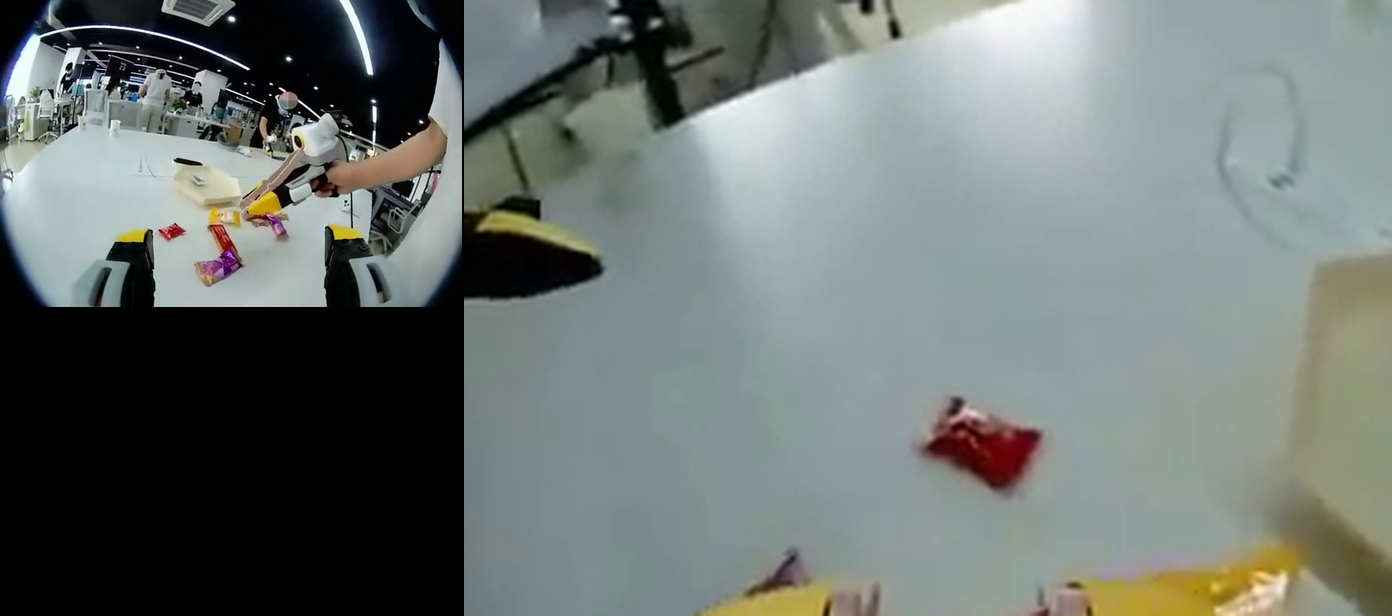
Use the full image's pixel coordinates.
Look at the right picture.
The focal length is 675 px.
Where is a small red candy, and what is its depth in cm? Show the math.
Position in the image: (983, 439)
Edges: (934, 419), (1029, 466)
Apparent size = √((1029 - 934)² + (466 - 419)²) = 106 px
True size ≈ 4.4 cm
Distance from the camera = focal length · true size / apparent size = 675 · 4.4 / 106 = 28.0 cm
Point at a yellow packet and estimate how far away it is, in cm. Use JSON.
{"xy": [1240, 601], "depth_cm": 18.7}
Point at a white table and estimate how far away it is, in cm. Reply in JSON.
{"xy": [980, 220], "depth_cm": 40.9}
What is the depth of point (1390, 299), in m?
0.277
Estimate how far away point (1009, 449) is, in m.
0.262
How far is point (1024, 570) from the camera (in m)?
0.225
